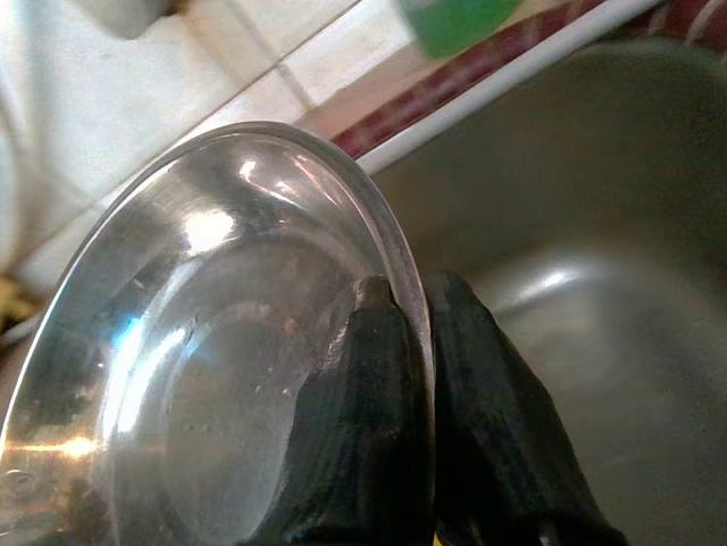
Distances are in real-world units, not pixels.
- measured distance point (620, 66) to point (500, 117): 4.9 centimetres
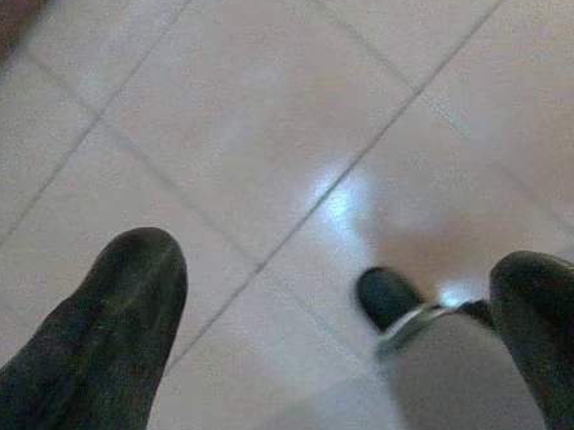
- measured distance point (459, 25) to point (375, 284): 31.5 centimetres
